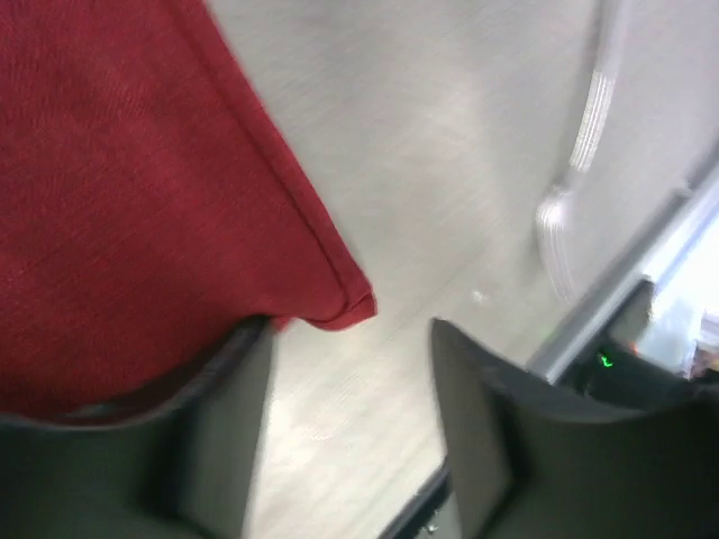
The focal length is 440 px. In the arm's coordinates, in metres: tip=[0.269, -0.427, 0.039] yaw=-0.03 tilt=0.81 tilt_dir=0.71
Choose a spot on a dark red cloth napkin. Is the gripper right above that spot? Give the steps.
Dark red cloth napkin: pixel (136, 202)
Where the gripper would land: (327, 311)
Error right in the image ≈ -0.056 m
Error up in the image ≈ 0.047 m
Image right, in the arm's axes = (cos(yaw), sin(yaw)) = (cos(-0.03), sin(-0.03)) = (1.000, -0.030)
Image up, in the arm's axes = (-sin(yaw), cos(yaw)) = (0.030, 1.000)
Move = error right × image right + error up × image up = -0.056 × (1.000, -0.030) + 0.047 × (0.030, 1.000) = (-0.055, 0.049) m
Target = tip + move = (0.269, -0.427) + (-0.055, 0.049) = (0.214, -0.378) m
Distance to move = √((-0.055)² + 0.049²) = 0.074 m
Lined up (within 0.02 m)? 0.074 ≥ 0.02, so no
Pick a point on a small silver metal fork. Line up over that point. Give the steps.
Small silver metal fork: pixel (573, 168)
Where the gripper would land: (327, 311)
Error right in the image ≈ 0.176 m
Error up in the image ≈ 0.035 m
Image right, in the arm's axes = (cos(yaw), sin(yaw)) = (cos(-0.03), sin(-0.03)) = (1.000, -0.030)
Image up, in the arm's axes = (-sin(yaw), cos(yaw)) = (0.030, 1.000)
Move = error right × image right + error up × image up = 0.176 × (1.000, -0.030) + 0.035 × (0.030, 1.000) = (0.177, 0.030) m
Target = tip + move = (0.269, -0.427) + (0.177, 0.030) = (0.446, -0.397) m
Distance to move = √(0.177² + 0.030²) = 0.180 m
Lined up already (within 0.02 m)? 0.180 ≥ 0.02, so no
